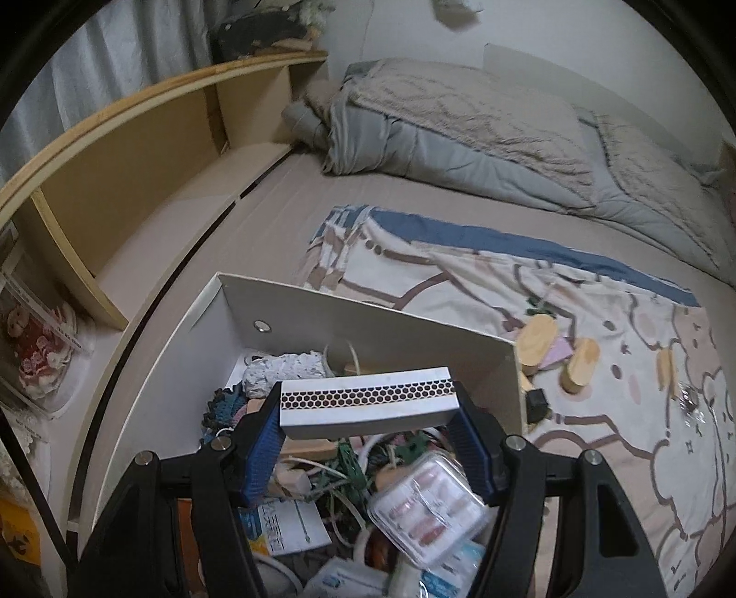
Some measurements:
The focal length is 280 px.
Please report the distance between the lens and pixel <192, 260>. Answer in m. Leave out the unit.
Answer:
0.428
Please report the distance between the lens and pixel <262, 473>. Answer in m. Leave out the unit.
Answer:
0.076
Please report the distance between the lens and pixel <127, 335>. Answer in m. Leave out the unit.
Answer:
0.300
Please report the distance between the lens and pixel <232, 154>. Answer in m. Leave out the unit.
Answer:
0.696
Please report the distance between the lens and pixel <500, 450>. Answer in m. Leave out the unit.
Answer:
0.072
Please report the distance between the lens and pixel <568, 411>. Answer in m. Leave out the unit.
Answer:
0.267
